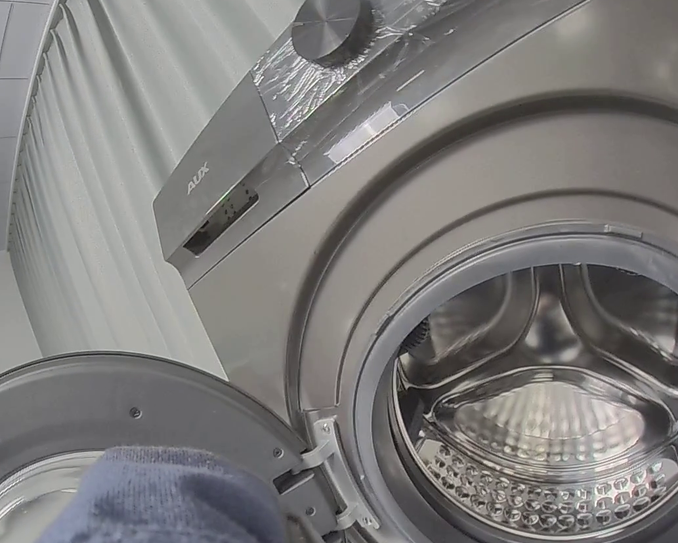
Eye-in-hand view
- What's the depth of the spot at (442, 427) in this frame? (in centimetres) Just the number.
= 56.4
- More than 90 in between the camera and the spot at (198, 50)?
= no
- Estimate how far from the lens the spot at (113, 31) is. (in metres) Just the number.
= 1.162
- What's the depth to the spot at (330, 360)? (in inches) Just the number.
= 11.7
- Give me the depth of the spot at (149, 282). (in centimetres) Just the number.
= 127.9
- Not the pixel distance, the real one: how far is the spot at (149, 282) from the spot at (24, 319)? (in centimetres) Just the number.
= 308.3
